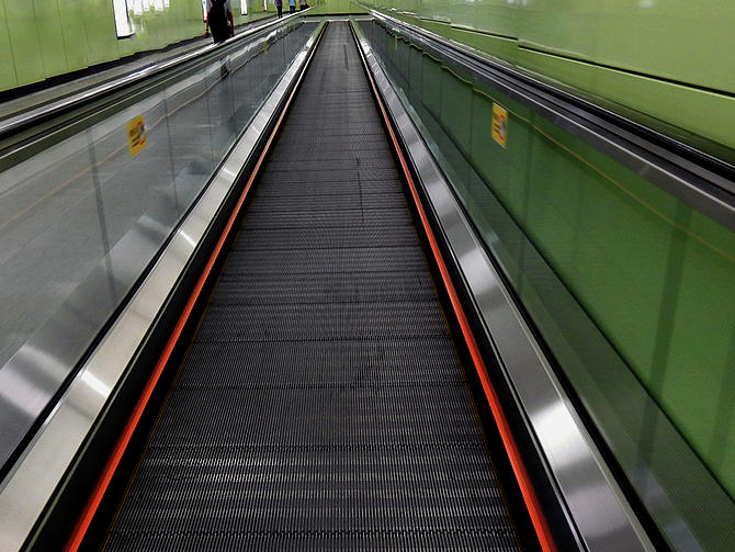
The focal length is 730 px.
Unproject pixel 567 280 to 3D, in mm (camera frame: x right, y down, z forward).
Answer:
(857, 20, 3187)

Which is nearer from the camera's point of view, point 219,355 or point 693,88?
point 693,88

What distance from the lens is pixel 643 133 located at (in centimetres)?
210

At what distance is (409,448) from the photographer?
120 inches

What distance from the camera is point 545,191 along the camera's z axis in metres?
3.55

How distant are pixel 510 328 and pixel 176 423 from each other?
1579 millimetres

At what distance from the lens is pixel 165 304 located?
12.6 ft

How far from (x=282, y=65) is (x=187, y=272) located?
9.56m

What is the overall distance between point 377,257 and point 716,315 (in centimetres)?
332

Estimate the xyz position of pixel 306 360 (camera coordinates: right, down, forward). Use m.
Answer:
(-0.32, 0.44, 3.77)

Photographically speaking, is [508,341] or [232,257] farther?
[232,257]

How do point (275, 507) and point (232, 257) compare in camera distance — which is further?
point (232, 257)

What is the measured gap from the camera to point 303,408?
3.35 meters

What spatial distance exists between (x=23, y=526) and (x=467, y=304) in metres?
2.47

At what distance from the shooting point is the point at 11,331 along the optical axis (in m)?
4.14

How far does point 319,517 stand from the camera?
2672mm

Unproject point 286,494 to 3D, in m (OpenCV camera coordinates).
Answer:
(-0.31, 0.84, 2.78)

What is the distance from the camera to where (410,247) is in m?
5.40

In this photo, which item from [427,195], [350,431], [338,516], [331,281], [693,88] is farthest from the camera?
[427,195]

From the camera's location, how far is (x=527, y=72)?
376 centimetres

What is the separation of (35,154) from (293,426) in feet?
5.11

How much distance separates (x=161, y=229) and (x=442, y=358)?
6.81 ft

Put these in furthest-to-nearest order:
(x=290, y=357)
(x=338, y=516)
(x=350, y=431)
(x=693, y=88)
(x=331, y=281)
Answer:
(x=331, y=281)
(x=290, y=357)
(x=350, y=431)
(x=338, y=516)
(x=693, y=88)
